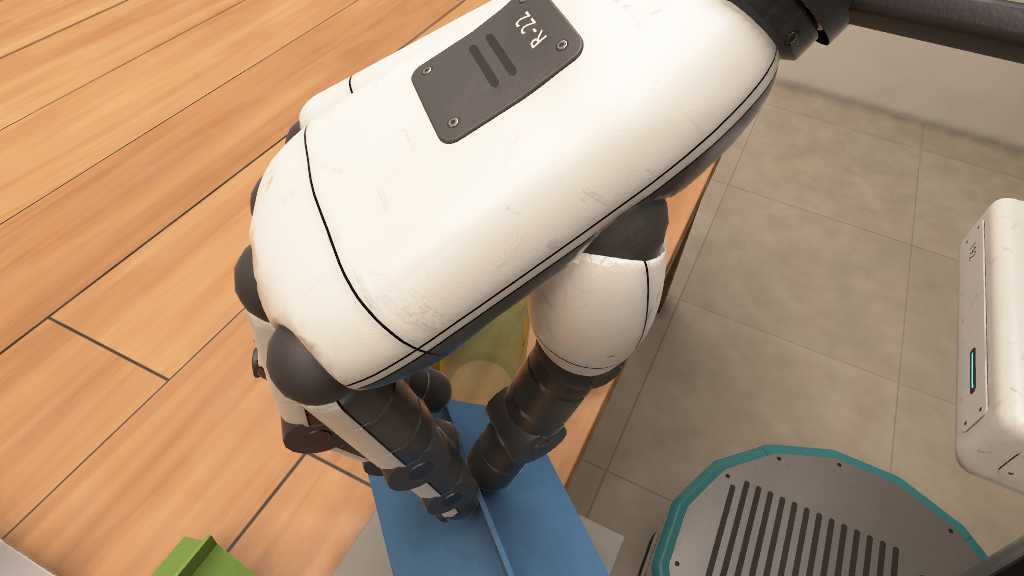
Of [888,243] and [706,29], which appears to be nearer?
[706,29]

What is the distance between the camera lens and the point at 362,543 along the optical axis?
1.503 feet

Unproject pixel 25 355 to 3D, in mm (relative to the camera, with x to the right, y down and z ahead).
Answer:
(-410, 57, 554)

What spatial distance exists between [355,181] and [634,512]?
4.632 feet

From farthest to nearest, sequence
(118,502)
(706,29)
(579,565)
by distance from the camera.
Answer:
(118,502)
(579,565)
(706,29)

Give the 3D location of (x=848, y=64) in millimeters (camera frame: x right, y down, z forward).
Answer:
(1324, -879, 2584)

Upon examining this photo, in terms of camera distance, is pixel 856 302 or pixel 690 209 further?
pixel 856 302

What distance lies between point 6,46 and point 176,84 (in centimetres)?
25.5

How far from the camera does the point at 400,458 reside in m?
0.199

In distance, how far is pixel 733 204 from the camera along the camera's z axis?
2.183m

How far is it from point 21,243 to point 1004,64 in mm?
2924

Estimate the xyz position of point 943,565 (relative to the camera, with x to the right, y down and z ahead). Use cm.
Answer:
(74.6, 48.0, 113.5)

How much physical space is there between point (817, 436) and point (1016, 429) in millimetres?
1226

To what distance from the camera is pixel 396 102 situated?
0.170 meters

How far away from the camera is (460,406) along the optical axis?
325 millimetres

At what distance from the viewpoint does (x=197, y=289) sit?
2.016 ft

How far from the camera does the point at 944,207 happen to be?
7.368 ft

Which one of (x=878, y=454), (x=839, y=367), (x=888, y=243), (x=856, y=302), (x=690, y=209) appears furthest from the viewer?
(x=888, y=243)

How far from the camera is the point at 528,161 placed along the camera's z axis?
0.145 meters

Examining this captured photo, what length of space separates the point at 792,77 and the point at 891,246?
96.4cm

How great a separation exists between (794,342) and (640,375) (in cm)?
46.1

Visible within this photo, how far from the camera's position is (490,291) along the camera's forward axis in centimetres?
15.2

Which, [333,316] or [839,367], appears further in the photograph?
[839,367]
